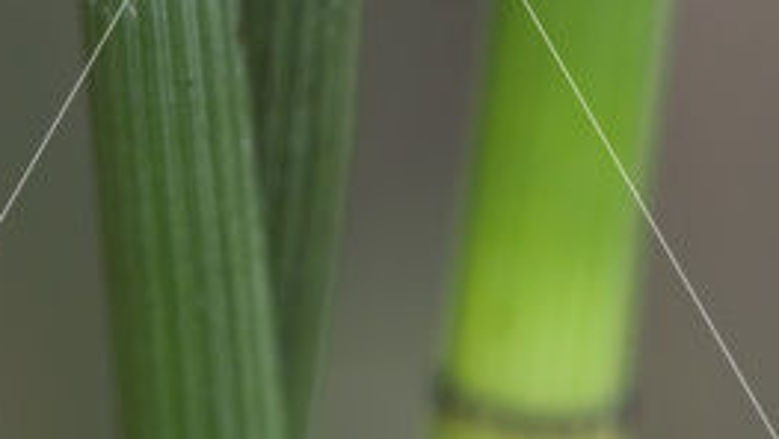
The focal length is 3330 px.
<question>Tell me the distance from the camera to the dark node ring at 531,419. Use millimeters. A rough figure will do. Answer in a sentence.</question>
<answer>That's 169 mm.</answer>
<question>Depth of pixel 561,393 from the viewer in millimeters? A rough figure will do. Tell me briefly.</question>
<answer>Maybe 169 mm.</answer>
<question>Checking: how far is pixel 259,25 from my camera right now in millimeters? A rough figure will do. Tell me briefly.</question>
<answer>Maybe 158 mm.</answer>
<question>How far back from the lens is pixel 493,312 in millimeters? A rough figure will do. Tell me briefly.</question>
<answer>Close to 168 mm.</answer>
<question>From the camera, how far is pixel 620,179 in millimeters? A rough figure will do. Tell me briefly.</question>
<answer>Depth: 164 mm.</answer>
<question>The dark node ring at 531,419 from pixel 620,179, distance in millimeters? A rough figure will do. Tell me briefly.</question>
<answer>Somewhere around 14 mm.</answer>
